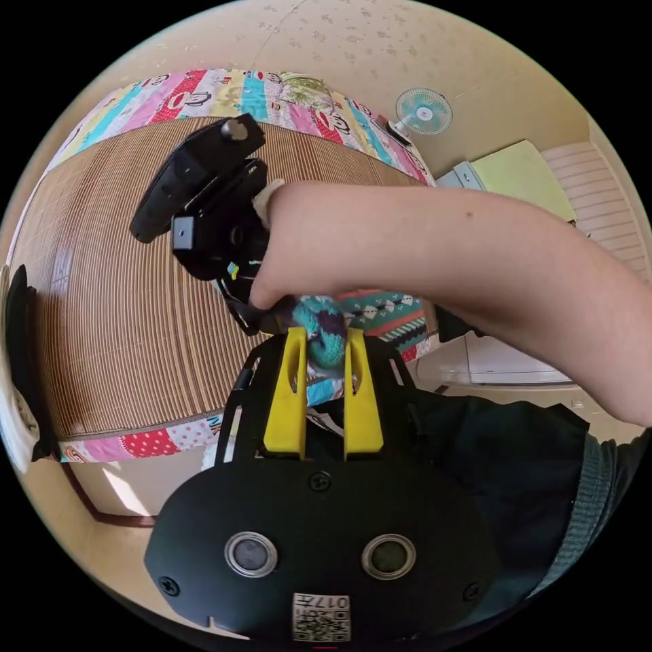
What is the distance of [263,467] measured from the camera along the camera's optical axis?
49 mm

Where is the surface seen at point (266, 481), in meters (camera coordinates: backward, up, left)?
(-0.045, -0.044, 0.019)

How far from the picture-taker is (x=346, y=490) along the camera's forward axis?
44 mm

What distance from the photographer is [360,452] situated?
0.201 ft

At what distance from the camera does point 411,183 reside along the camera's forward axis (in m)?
0.74

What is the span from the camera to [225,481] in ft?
0.14

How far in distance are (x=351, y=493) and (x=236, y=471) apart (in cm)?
3.6

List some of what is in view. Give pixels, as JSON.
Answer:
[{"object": "sweater", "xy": [326, 336]}, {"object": "bamboo mat", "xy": [136, 306]}, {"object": "yellow-green cloth", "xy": [523, 176]}, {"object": "colourful patterned quilt", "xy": [224, 92]}, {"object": "small fan", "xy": [424, 112]}]

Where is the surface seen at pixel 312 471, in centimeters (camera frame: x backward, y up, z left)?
(-4.9, -4.1, 0.5)

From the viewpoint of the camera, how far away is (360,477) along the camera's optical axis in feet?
0.15

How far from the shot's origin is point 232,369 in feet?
1.01

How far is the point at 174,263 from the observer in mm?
259
